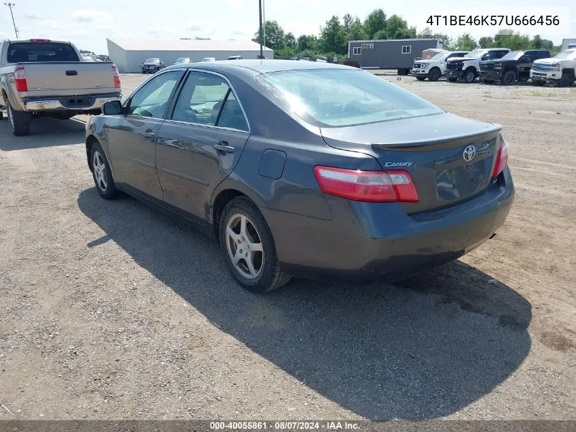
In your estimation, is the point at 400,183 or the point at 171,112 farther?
the point at 171,112

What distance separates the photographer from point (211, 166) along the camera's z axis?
368 centimetres

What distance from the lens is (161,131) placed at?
4309 mm

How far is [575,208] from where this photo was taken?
5145 millimetres

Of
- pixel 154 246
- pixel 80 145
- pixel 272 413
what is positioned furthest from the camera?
pixel 80 145

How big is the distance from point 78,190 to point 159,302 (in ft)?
11.9

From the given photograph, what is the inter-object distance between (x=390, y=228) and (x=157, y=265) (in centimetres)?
225

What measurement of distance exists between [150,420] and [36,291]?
187 cm

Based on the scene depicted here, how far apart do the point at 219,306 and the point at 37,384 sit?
123 cm

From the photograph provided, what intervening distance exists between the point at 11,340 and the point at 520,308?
3.39 meters

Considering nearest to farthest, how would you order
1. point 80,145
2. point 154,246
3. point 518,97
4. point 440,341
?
point 440,341 → point 154,246 → point 80,145 → point 518,97

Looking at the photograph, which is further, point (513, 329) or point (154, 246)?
point (154, 246)

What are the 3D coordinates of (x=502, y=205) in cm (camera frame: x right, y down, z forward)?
(146, -7, 329)

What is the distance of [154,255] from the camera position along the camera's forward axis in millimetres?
4344

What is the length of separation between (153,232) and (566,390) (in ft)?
12.3

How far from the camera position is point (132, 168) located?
4918mm

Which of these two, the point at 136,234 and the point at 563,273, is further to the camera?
the point at 136,234

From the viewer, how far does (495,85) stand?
2559cm

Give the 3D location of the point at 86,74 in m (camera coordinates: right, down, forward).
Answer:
(-4.27, -3.00, 10.20)

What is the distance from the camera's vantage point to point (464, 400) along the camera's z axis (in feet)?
8.17

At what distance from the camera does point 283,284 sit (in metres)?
3.46

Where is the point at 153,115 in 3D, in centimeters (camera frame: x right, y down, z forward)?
(-128, -95, 458)

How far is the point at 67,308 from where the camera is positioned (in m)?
3.47
